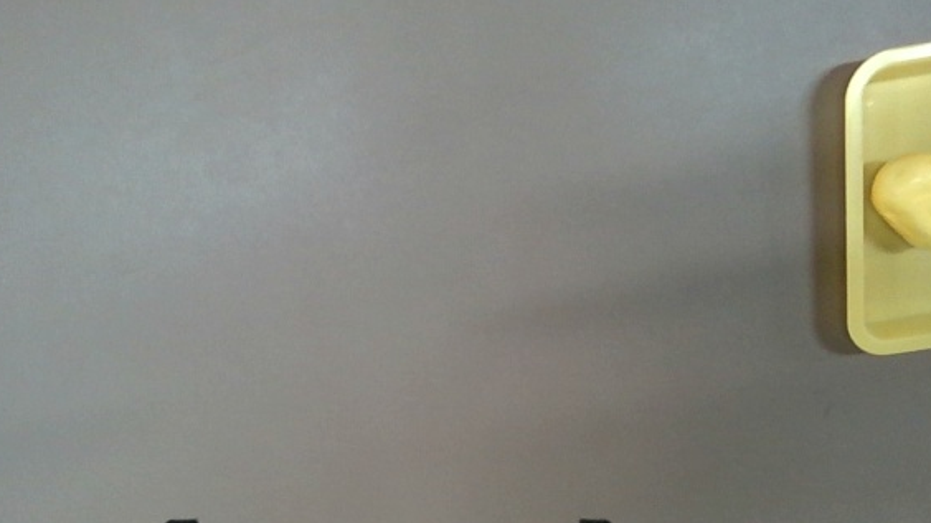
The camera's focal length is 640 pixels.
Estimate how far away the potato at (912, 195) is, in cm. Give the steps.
Physical size ≈ 7.6 cm
Endpoints: (912, 154), (912, 245)
Size in pixels = 245 - 154 = 91 px
Depth = focal length × physical size / size in pixels = 640 × 7.6 / 91 = 53.5 cm
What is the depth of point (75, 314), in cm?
60.9
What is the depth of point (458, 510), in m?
0.639
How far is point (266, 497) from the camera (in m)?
0.643
